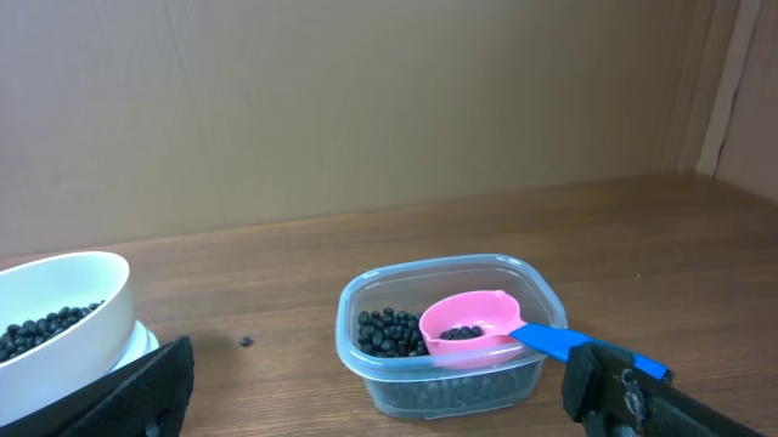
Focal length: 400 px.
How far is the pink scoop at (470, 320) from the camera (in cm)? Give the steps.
Physical size ≈ 7.7 cm
Opposite edges: (419, 329), (519, 313)
Apparent size = √((519 - 419)² + (329 - 313)²) = 101 px
Distance from the camera = focal length · physical size / apparent size = 400 · 7.7 / 101 = 30.5 cm
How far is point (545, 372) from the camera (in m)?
0.311
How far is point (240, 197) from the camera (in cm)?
62.0
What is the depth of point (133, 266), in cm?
55.8
